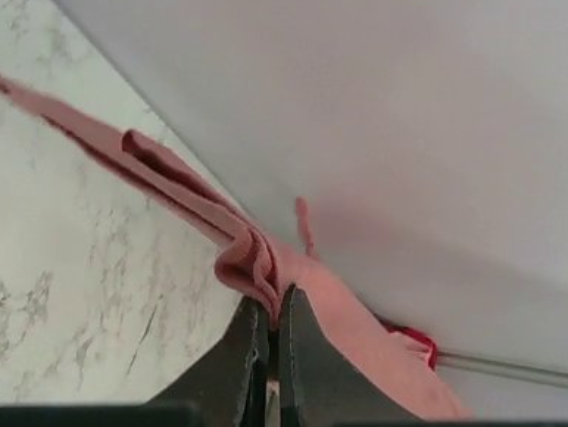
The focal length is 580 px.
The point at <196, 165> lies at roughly 29 inches from the camera.
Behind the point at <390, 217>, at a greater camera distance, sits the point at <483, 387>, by 13 inches.
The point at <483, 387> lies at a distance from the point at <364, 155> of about 25 inches.
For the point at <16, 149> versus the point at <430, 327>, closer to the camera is the point at <16, 149>.
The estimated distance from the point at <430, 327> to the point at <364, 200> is 16 inches.
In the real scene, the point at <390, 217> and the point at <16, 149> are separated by 16 inches, point to point.
